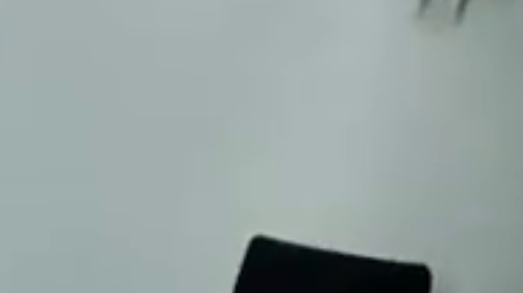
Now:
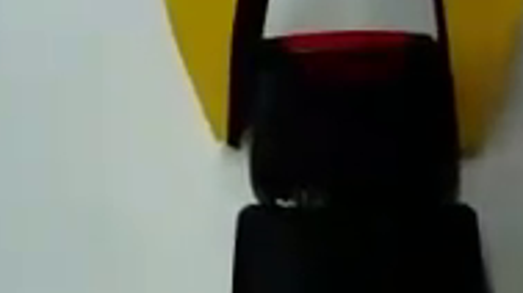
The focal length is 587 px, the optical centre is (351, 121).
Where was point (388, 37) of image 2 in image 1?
moved
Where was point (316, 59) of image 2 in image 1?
moved
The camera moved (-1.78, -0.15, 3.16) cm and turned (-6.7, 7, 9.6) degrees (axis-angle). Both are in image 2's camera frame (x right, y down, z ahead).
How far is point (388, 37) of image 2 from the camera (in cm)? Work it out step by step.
In image 1: it moved, so can't triangulate
Depth by eye ≈ 14.4 cm
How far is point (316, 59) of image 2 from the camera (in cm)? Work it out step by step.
In image 1: it moved, so can't triangulate
Depth by eye ≈ 14.2 cm
